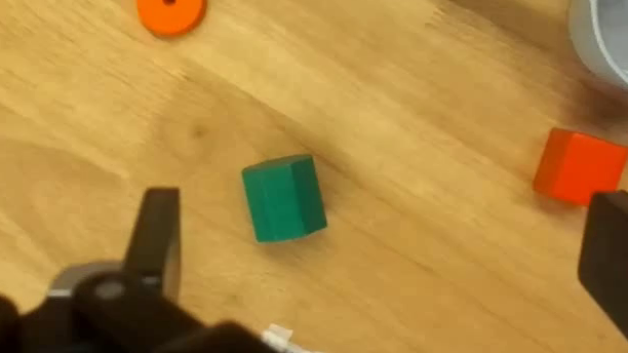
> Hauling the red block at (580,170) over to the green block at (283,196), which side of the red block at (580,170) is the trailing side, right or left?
Right
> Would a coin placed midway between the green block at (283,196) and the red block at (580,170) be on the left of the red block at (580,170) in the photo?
Yes
